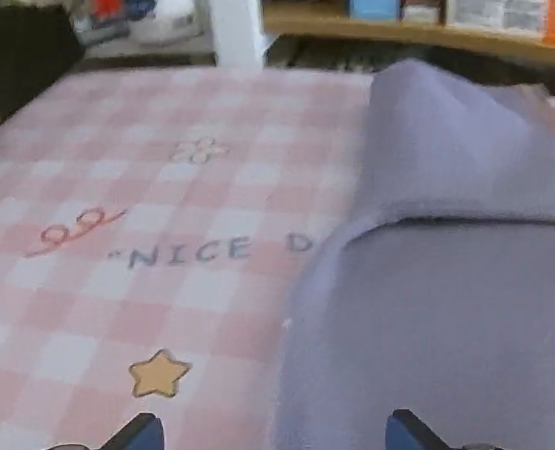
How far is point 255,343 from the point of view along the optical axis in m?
0.231

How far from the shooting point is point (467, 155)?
31.6 cm

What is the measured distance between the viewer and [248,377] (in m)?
0.216

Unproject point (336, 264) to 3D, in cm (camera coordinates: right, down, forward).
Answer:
(2.7, 1.8, 25.2)

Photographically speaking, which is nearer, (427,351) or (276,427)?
(276,427)

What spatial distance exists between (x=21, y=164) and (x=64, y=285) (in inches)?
6.29

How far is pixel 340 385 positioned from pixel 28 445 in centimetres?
12.6

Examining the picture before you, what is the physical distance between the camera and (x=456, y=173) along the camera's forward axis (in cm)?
30.2

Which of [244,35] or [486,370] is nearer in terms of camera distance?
[486,370]

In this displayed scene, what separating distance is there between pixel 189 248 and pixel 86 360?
0.084m

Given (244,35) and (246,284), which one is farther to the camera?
(244,35)

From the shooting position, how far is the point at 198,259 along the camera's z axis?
0.915 feet

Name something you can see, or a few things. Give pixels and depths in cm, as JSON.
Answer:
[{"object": "folded sleeve", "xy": [536, 179], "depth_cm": 29.8}, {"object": "pink checked cloth", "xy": [54, 297], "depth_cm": 26.2}]

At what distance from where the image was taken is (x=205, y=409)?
0.205 meters

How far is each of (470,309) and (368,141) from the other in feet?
0.480

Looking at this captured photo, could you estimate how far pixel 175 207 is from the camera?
1.043ft

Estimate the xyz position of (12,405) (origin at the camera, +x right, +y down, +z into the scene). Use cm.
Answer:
(-11.4, 7.5, 20.9)

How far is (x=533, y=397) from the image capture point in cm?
18.5
